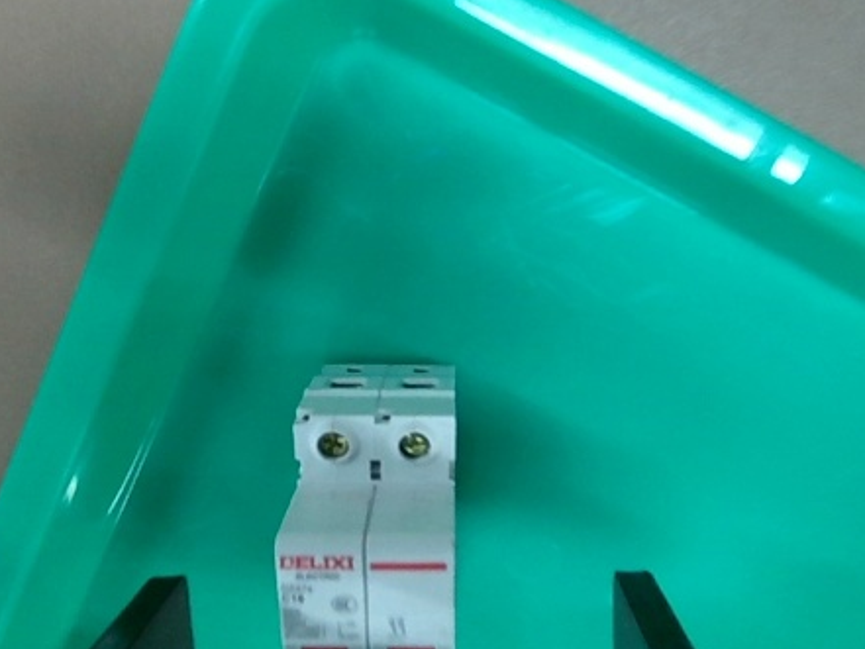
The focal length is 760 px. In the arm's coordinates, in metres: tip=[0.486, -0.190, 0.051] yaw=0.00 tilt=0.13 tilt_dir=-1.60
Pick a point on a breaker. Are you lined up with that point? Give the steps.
Breaker: at (373, 549)
Spot straight below the gripper: (401, 591)
Offset right in the picture ≈ -0.005 m
Offset up in the picture ≈ 0.018 m
Picture right, in the arm's axes = (cos(yaw), sin(yaw)) = (cos(0.00), sin(0.00)) = (1.000, 0.000)
Picture up, in the arm's axes = (-sin(yaw), cos(yaw)) = (0.000, 1.000)
Move = offset right × picture right + offset up × picture up = -0.005 × (1.000, 0.000) + 0.018 × (0.000, 1.000) = (-0.005, 0.018) m
Goal = tip + move = (0.486, -0.190) + (-0.005, 0.018) = (0.481, -0.172) m
Length of the move = √((-0.005)² + 0.018²) = 0.019 m
Lined up (within 0.02 m)? 0.019 < 0.02, so yes
